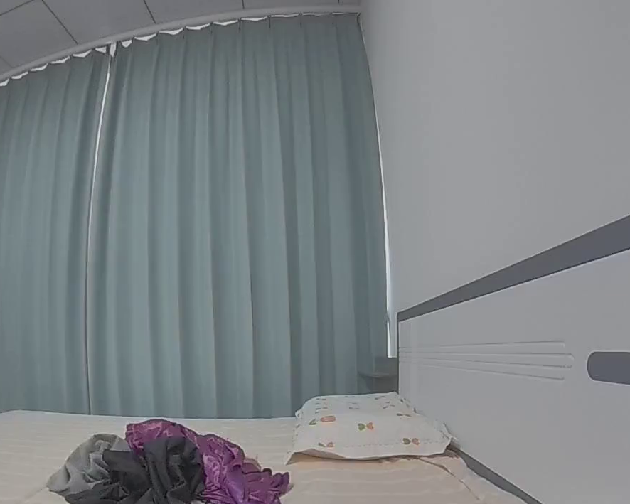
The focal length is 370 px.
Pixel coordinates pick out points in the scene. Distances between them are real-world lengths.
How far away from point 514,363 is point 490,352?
0.10 metres

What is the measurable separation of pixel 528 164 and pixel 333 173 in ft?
4.91

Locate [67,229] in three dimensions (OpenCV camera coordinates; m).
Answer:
(-1.493, -0.220, 2.007)

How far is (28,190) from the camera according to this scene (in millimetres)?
2078

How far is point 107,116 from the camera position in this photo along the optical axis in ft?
7.21

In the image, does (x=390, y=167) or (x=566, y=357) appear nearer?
(x=566, y=357)

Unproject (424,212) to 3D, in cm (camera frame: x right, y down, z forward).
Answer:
(39.5, -15.2, 136.3)

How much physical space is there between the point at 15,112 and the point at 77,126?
2.201ft

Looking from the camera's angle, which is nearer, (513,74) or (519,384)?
(519,384)

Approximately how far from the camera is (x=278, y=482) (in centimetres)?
64.8

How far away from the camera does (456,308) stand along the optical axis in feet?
3.26

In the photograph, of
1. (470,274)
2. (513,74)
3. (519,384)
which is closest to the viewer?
(519,384)

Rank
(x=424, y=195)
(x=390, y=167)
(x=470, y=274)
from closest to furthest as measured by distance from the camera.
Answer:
(x=470, y=274)
(x=424, y=195)
(x=390, y=167)

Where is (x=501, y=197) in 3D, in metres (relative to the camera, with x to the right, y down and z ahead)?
(0.402, -0.133, 0.791)

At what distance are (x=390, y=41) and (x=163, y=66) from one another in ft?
4.76

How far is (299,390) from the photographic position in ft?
5.99

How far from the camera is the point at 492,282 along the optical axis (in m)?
0.80

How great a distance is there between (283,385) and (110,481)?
1.31 m

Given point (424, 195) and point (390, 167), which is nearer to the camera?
point (424, 195)

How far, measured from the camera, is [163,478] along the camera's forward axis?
54.8 centimetres

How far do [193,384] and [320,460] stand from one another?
3.872ft

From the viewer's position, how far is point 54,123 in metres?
2.21

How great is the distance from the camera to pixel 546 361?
0.56 metres
